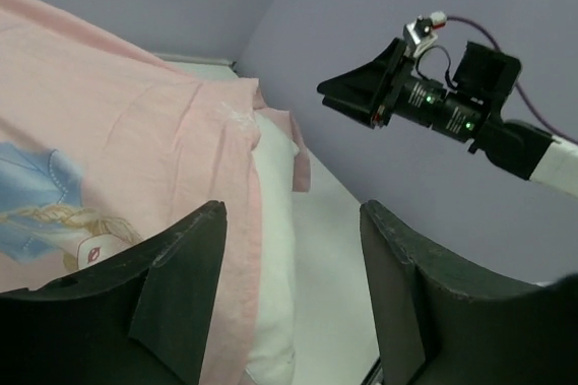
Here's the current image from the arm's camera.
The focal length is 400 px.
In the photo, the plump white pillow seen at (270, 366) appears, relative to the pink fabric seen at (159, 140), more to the right.
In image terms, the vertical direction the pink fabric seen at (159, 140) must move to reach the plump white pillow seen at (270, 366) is down.
